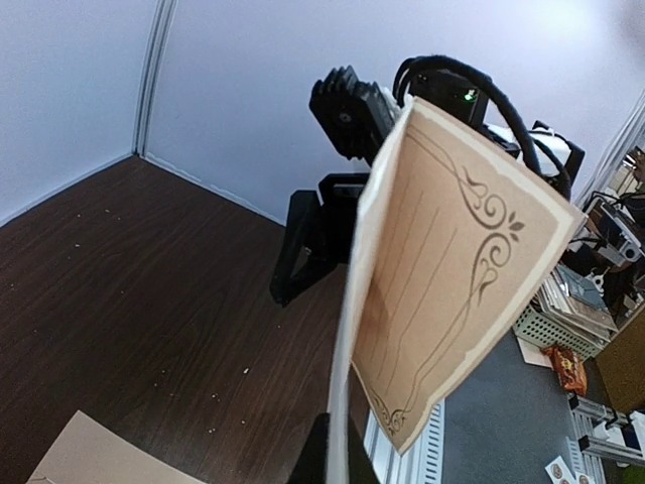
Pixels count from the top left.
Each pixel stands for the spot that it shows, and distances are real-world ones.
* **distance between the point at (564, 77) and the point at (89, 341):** 900 millimetres
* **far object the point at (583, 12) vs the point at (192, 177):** The point at (192, 177)
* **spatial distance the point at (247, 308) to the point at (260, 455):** 236 millimetres
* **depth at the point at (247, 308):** 521 millimetres
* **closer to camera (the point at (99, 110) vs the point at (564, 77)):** The point at (564, 77)
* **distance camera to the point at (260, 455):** 348 millimetres
